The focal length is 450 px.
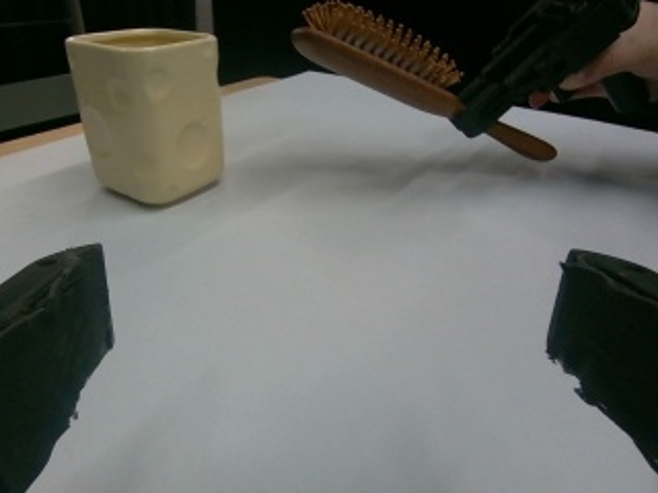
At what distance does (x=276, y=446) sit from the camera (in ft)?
0.56

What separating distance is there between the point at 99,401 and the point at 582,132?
1.814ft

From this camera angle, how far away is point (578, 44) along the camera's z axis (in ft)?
1.04

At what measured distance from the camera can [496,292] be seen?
0.27 meters

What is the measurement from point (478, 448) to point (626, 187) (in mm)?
328

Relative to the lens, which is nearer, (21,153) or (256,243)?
(256,243)

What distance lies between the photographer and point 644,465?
0.590 feet

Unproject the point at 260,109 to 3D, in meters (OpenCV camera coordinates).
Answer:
(-0.086, -0.168, 0.544)

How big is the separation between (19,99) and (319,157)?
5.235 feet

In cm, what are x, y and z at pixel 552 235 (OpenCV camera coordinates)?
(15.5, -0.8, 32.6)

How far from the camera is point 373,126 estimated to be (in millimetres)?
512

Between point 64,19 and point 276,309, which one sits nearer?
point 276,309

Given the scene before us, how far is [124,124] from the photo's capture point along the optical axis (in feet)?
0.93

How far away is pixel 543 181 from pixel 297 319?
28.2 centimetres

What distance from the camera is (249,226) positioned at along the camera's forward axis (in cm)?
30.7

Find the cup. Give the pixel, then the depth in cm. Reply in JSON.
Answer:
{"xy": [149, 114], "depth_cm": 27.7}

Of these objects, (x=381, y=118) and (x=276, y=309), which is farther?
(x=381, y=118)

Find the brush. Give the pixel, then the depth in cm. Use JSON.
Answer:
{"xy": [387, 56], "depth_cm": 34.3}

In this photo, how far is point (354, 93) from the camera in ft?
2.07
